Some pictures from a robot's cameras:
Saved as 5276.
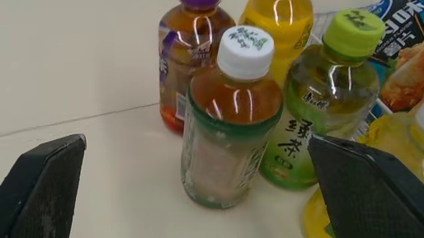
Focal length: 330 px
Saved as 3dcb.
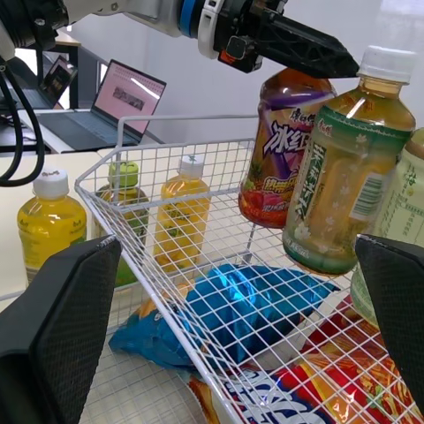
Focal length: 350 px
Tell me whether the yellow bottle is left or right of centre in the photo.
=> Left.
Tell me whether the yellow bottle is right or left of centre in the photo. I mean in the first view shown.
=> Right.
